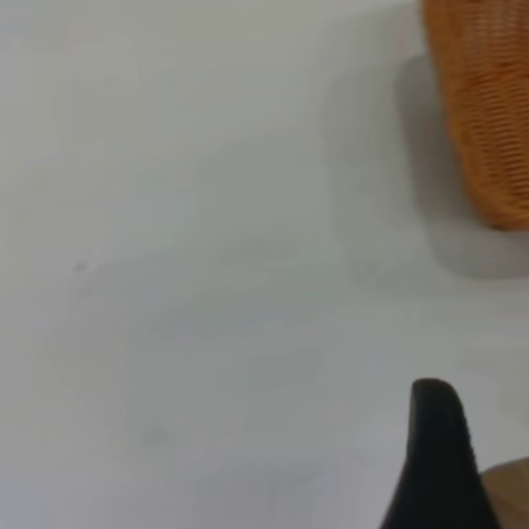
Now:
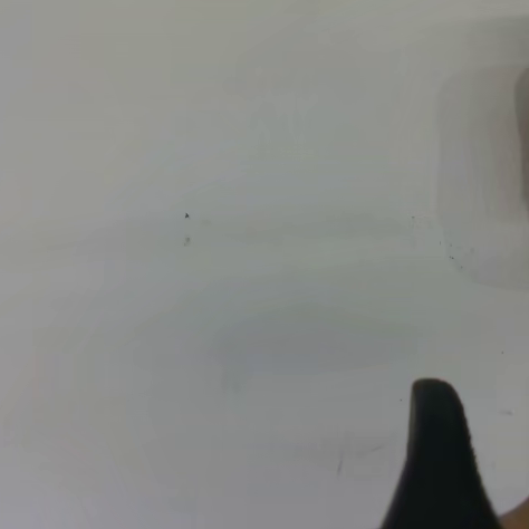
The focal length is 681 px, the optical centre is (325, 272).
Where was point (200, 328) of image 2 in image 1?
[110, 389]
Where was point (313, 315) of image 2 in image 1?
[223, 356]
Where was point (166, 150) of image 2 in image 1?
[45, 199]
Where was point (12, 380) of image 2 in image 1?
out of view
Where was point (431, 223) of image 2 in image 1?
[329, 242]
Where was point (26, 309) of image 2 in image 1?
out of view
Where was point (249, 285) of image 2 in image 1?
[154, 334]
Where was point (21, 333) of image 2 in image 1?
out of view
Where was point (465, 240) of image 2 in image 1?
[364, 255]
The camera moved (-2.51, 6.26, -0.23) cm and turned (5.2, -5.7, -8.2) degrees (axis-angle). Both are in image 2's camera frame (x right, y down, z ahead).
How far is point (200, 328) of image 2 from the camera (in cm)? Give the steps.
Same point in image 1: (110, 389)
Lens distortion: small
Corrected for the turn = (110, 389) rotated by (-5.2, 5.7, 8.2) degrees = (161, 422)
Parallax in y = 422 − 328 = 94 px
Pixels from centre = 422 − 272 = 150 px
Depth = (focal length × move down − pixels from centre × move ahead) / parallax = (681 × 6.26 − 150 × (-0.23)) / 94 = (4263.06 − (-34.5)) / 94 = 4297.56 / 94 = 45.7 cm
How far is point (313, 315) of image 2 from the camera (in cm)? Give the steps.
Same point in image 1: (223, 356)
Lens distortion: small
Corrected for the turn = (223, 356) rotated by (-5.2, 5.7, 8.2) degrees = (275, 407)
Parallax in y = 407 − 315 = 92 px
Pixels from centre = 407 − 272 = 135 px
Depth = (focal length × move down − pixels from centre × move ahead) / parallax = (681 × 6.26 − 135 × (-0.23)) / 92 = (4263.06 − (-31.05)) / 92 = 4294.11 / 92 = 46.7 cm
